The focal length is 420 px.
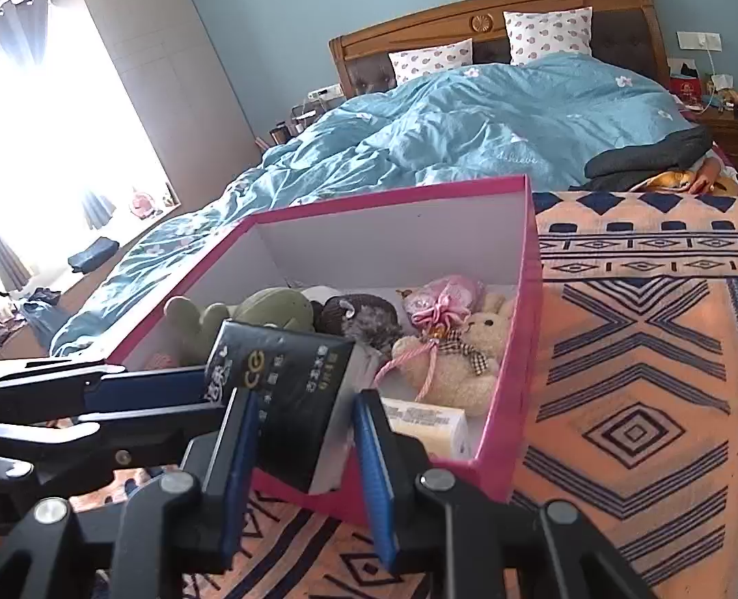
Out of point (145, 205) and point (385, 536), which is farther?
point (145, 205)

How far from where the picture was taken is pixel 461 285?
325mm

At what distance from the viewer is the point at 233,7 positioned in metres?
2.21

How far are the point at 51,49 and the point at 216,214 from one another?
1.92 m

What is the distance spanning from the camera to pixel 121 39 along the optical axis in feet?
6.15

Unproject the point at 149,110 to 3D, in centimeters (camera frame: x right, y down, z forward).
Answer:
(-131.0, -118.0, 213.4)

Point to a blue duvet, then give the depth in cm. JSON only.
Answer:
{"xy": [456, 127], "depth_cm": 106.3}

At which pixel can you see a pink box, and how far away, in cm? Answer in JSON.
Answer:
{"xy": [386, 200], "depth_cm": 35.7}

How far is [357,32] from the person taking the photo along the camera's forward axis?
199.8cm

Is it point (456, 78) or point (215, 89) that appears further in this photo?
point (215, 89)

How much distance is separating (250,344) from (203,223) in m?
1.26

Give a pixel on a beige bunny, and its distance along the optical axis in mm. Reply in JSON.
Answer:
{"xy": [461, 367], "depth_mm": 271}

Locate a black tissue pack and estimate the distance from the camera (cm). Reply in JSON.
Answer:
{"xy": [283, 387], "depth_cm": 12.3}

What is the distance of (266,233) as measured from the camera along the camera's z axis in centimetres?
43.9

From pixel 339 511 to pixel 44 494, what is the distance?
187mm

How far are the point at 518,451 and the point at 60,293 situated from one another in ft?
7.65

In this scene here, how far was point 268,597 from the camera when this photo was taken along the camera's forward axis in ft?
0.67

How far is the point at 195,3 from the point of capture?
2282 millimetres

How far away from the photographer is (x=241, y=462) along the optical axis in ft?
0.28

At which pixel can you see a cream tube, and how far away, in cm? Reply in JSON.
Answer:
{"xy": [421, 417], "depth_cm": 22.2}

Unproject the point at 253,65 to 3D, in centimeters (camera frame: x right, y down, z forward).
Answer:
(-73.3, -160.9, 247.3)

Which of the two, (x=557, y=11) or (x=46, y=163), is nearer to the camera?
(x=557, y=11)
